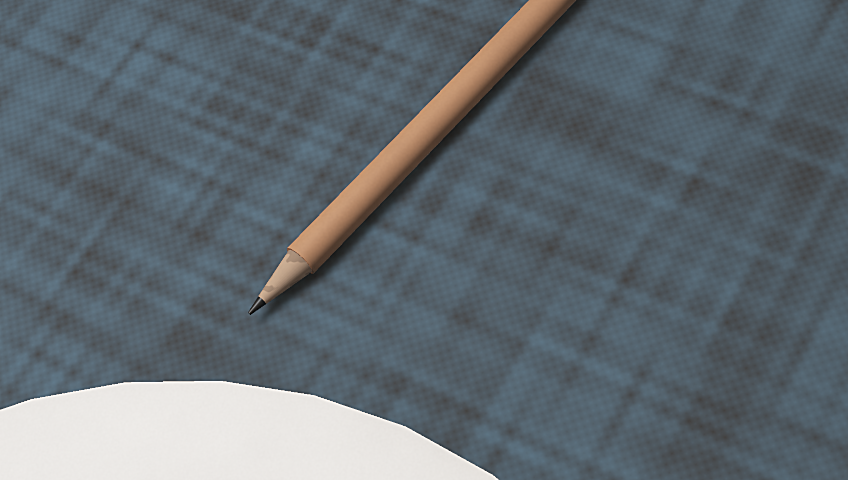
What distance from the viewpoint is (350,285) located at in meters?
0.351

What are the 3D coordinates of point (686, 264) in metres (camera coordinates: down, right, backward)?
(0.006, 0.060, -0.339)

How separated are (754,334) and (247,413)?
0.368ft

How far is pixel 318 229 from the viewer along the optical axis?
350 millimetres

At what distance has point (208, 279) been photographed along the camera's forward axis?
1.175ft

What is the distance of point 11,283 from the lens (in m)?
0.367

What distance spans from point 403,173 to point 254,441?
0.077m

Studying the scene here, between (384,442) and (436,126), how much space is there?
0.085 m

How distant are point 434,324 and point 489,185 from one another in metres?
0.039

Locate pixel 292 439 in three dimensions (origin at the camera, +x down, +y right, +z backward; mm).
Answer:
(43, -28, -318)

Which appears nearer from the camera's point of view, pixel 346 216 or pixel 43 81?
pixel 346 216

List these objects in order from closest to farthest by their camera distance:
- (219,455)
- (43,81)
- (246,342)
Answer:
(219,455) → (246,342) → (43,81)

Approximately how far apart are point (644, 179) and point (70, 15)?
0.167 meters

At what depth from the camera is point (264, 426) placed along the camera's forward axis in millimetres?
321

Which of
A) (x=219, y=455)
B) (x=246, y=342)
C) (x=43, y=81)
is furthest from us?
(x=43, y=81)

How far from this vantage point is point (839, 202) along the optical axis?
13.40 inches

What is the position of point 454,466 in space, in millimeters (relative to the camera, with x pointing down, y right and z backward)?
(47, 6, -308)

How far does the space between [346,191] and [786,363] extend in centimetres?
10.9

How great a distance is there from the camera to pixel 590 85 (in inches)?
14.51

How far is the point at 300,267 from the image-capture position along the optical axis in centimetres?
34.8

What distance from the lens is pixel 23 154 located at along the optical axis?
0.387m

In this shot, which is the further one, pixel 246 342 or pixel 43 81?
pixel 43 81
